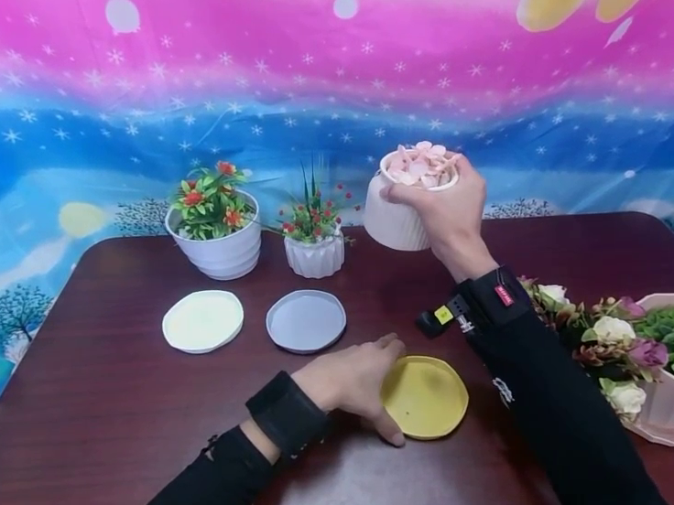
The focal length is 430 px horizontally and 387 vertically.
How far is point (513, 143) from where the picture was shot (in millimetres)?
662

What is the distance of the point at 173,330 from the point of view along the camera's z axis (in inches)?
23.04

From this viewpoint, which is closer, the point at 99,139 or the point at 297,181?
the point at 99,139

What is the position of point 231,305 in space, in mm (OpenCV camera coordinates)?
(-145, 82, 608)

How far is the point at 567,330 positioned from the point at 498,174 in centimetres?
35.0

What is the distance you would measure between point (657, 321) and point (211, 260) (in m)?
0.560

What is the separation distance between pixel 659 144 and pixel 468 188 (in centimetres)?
43.5

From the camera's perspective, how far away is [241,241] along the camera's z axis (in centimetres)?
60.6

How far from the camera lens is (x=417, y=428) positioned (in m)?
0.486

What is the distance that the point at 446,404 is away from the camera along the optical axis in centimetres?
50.4

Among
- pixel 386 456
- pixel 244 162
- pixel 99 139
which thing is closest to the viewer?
pixel 386 456

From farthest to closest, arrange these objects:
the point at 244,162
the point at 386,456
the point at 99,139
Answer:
the point at 244,162, the point at 99,139, the point at 386,456

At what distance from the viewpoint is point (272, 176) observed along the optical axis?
0.682m

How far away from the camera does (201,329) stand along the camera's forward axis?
1.916 ft

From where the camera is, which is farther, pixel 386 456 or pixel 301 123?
pixel 301 123

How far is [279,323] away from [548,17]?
52.1 cm

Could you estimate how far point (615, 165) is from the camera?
66.3cm

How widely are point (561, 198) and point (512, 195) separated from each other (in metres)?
0.086

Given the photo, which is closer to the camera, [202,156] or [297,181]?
[202,156]

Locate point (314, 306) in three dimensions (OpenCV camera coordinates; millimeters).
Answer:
(-30, 82, 598)

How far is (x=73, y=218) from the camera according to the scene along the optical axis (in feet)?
2.204

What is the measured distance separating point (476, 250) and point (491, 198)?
368 mm

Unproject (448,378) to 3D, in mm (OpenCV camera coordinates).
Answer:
(137, 172, 528)
